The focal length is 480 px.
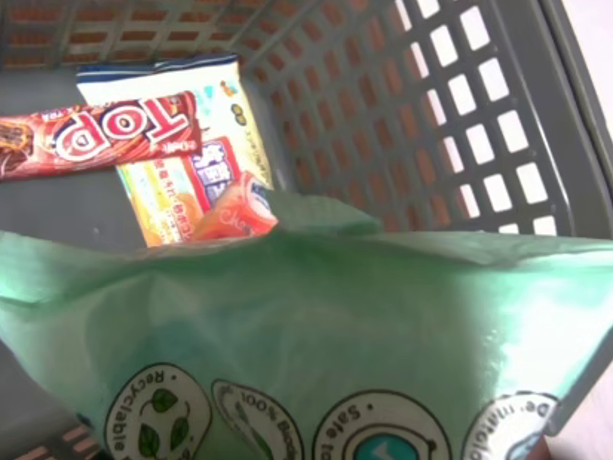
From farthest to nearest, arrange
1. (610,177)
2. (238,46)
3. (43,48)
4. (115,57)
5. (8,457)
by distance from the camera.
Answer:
(238,46) → (115,57) → (43,48) → (610,177) → (8,457)

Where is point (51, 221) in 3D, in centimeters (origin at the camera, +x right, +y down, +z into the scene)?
(-16.9, -0.5, 31.3)

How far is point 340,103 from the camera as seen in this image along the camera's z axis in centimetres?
38.0

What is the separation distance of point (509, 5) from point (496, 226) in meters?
0.137

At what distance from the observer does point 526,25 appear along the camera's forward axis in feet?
0.943

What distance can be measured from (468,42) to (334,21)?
0.102 metres

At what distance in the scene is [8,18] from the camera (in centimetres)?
27.0

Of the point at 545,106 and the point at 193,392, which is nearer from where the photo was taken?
the point at 193,392

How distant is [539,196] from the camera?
0.985 ft

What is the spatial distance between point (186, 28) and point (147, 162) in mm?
100

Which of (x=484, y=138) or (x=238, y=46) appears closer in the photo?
(x=484, y=138)

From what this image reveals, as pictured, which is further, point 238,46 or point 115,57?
point 238,46

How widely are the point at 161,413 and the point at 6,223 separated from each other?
28.4cm

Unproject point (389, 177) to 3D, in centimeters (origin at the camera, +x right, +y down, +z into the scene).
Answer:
(6.3, -4.0, 36.8)

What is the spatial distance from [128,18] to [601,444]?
0.718m

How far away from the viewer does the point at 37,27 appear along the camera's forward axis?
287 mm

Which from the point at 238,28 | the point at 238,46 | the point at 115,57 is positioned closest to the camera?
the point at 115,57

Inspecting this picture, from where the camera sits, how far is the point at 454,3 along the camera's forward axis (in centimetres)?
30.8

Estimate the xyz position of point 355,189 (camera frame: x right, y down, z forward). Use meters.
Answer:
(0.039, -0.033, 0.390)

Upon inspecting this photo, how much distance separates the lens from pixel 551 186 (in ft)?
0.967

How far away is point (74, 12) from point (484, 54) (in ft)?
0.833

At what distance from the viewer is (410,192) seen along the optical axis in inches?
14.13

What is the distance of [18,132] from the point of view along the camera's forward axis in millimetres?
304
